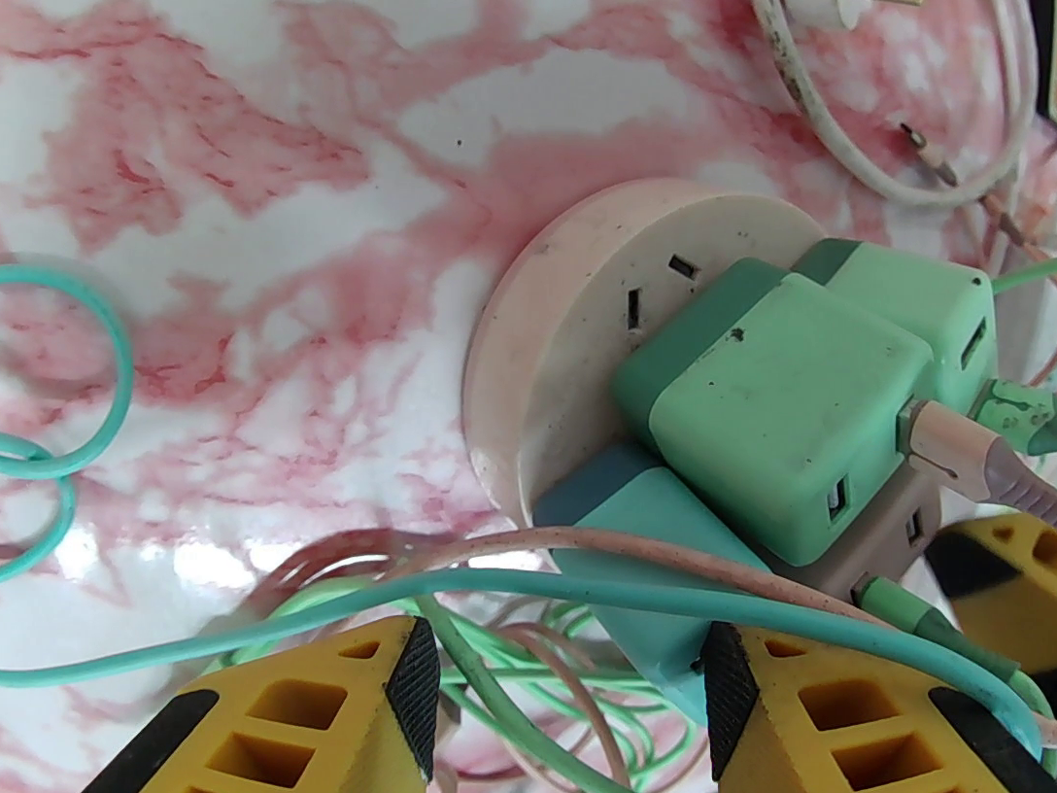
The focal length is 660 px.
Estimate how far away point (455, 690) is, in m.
0.16
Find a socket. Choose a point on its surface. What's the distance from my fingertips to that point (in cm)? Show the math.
Where the fingertips would meet: pixel (532, 623), depth ≈ 9.2 cm
Socket: pixel (559, 325), depth ≈ 12.0 cm
Forward = object depth - fingertip depth = 12.0 - 9.2 = 2.8 cm
Right of the fingertips ≈ 0.4 cm
Down from the fingertips ≈ -4.5 cm
Straight-line distance = √(forward² + right² + down²) = √(2.8² + 0.4² + (-4.5)²) = 5.3 cm
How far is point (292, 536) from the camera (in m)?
0.13
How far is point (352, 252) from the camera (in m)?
0.12
